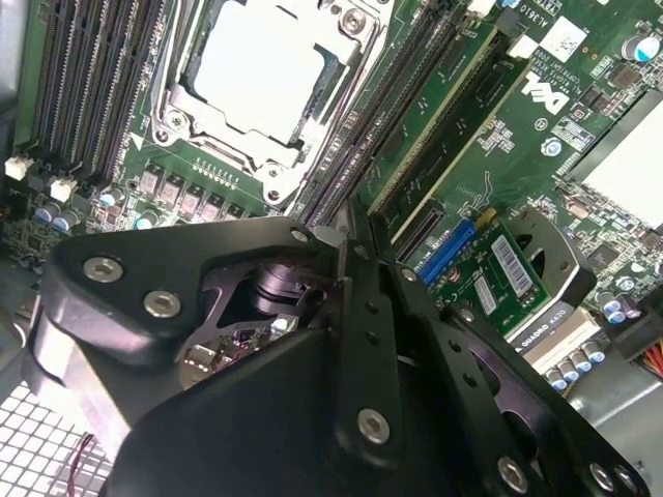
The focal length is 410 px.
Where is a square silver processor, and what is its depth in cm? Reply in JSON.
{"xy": [263, 85], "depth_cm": 16.3}
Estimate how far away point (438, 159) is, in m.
0.165
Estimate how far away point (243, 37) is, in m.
0.154
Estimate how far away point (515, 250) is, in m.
0.155
